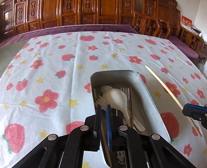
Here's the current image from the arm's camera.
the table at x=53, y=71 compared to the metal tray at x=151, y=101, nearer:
the metal tray
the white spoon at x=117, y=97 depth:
21.4 centimeters
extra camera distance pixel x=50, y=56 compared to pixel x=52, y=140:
30.9 centimeters
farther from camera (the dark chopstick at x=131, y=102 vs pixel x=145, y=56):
pixel x=145, y=56
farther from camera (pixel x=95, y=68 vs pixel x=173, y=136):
pixel x=95, y=68
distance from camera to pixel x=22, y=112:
20.2 centimeters
